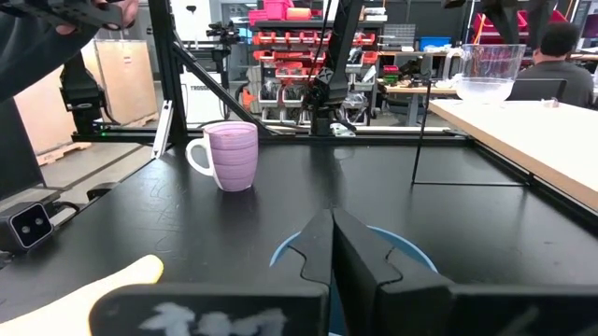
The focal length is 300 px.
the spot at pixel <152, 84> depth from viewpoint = 3.80 metres.
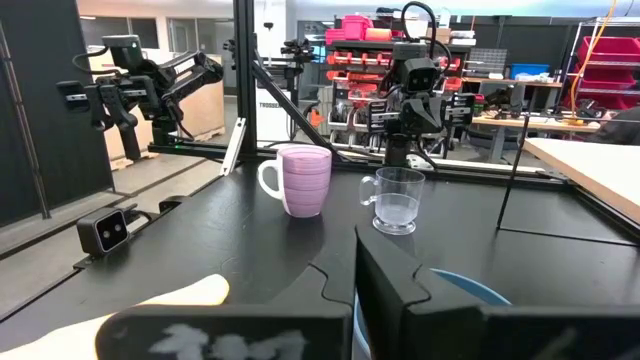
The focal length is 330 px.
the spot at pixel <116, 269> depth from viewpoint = 0.38 metres.
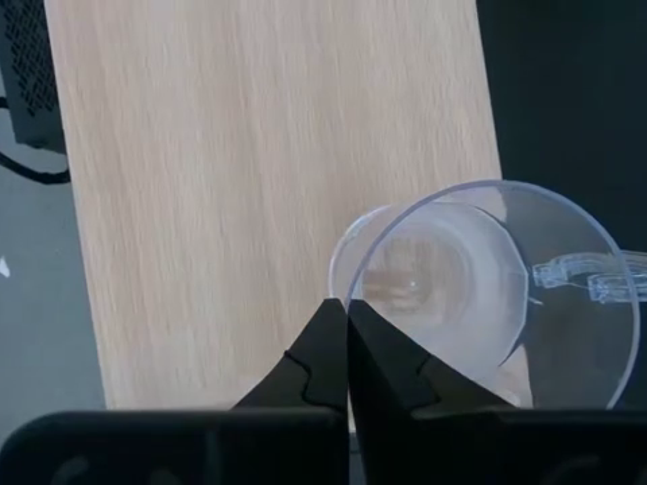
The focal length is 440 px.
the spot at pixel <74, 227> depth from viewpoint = 1.24 metres.
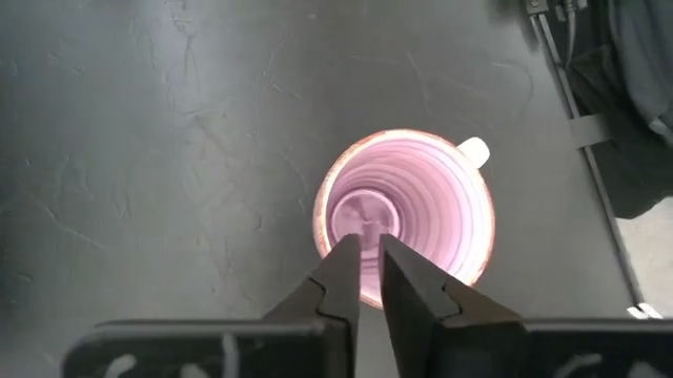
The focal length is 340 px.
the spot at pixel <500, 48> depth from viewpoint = 0.31 metres.
